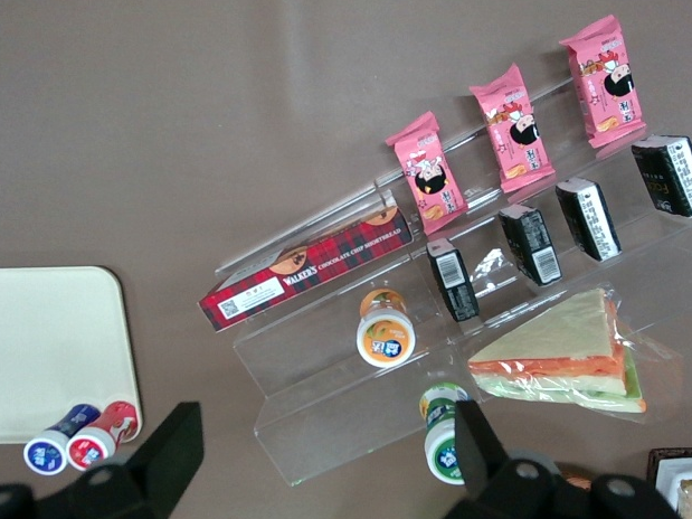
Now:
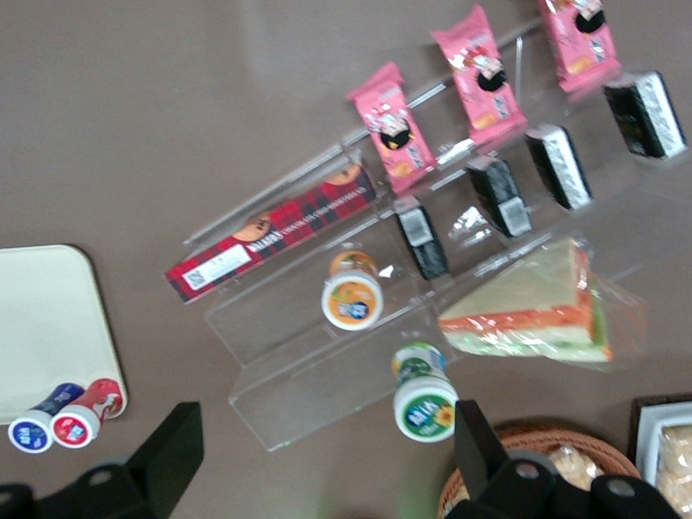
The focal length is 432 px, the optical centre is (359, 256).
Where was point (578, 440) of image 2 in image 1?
hidden
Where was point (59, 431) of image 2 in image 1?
[75, 453]
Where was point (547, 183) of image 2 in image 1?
[577, 234]
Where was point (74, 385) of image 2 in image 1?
[90, 406]
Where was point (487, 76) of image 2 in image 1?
[520, 129]
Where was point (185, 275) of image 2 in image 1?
[219, 304]
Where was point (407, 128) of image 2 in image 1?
[442, 173]
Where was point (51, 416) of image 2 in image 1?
[68, 438]
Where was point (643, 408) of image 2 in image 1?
[661, 461]
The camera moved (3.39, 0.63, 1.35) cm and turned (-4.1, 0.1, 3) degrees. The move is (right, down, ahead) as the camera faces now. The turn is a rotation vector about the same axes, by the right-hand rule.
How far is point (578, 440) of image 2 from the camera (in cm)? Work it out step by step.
Same point in image 1: hidden, so can't triangulate
Estimated depth ≈ 57.5 cm
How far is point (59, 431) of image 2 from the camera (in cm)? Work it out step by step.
Same point in image 1: (75, 453)
Lens distortion: small
With the camera's turn undone = (75, 453) rotated by (4.1, -0.1, -3) degrees = (92, 431)
Disparity in x = 92 - 59 = 33 px
Pixels from centre = 92 - 359 = -267 px
Depth = (focal length * move right - pixels from centre * move ahead) / disparity = (432 * 3.39 - (-267) * 1.35) / 33 = (1464.48 - (-360.45)) / 33 = 1824.93 / 33 = 55.3 cm
